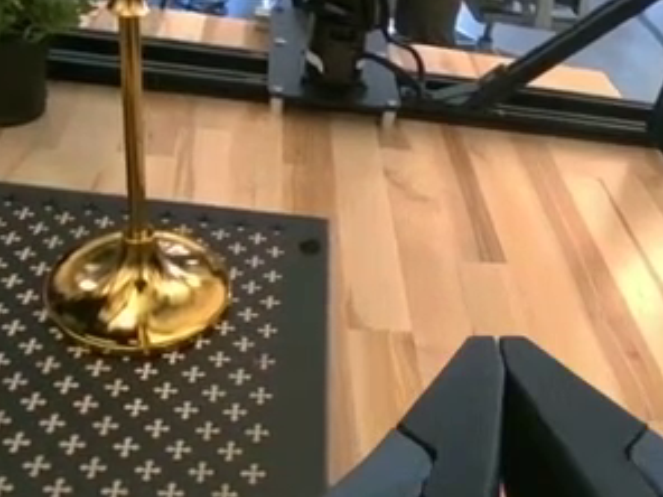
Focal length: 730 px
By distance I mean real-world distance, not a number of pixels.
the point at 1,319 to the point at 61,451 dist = 2.7 inches
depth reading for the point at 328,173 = 26.0 inches
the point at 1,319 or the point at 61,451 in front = the point at 61,451
